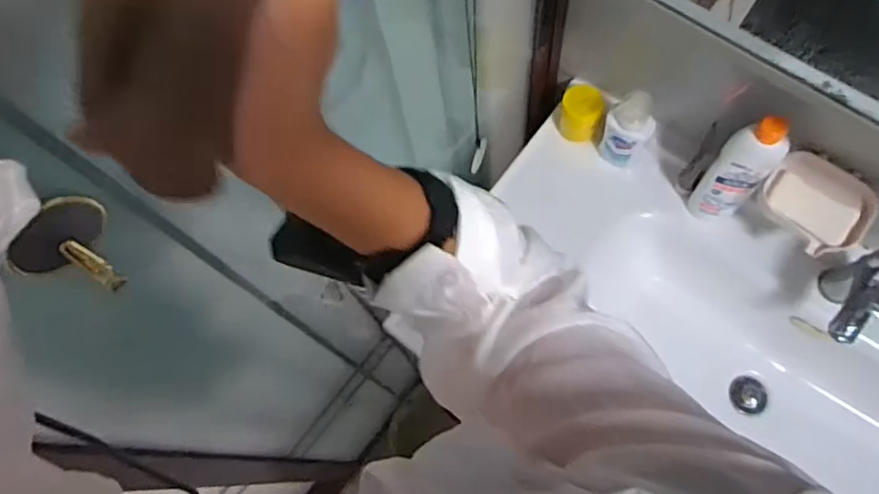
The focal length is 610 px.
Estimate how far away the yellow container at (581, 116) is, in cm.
93.1
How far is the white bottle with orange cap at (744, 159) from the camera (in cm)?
81.9
